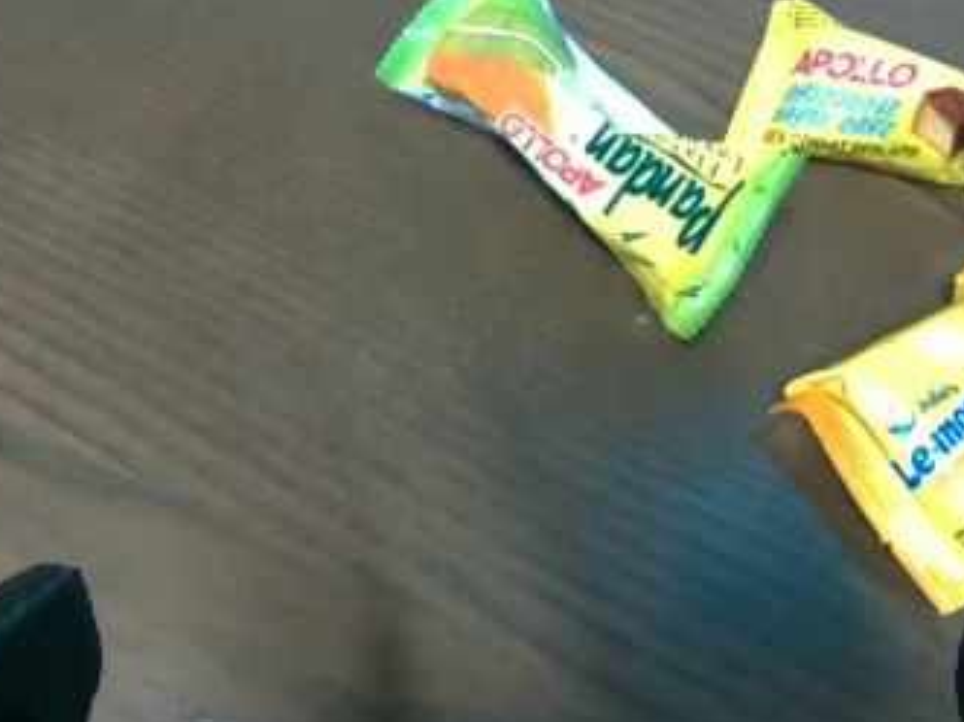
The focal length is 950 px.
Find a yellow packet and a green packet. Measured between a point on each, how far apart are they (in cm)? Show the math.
Yellow packet: pixel (959, 417), depth ≈ 21.9 cm
Green packet: pixel (674, 196), depth ≈ 24.0 cm
Difference in the image plane ≈ 8.3 cm
Depth difference = 24.0 - 21.9 = 2.1 cm
Distance = √(difference in the image plane² + depth difference²) = √(8.3² + 2.1²) = 8.6 cm
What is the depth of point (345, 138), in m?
0.274
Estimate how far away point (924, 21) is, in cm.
35.8
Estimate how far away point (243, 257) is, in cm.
24.4
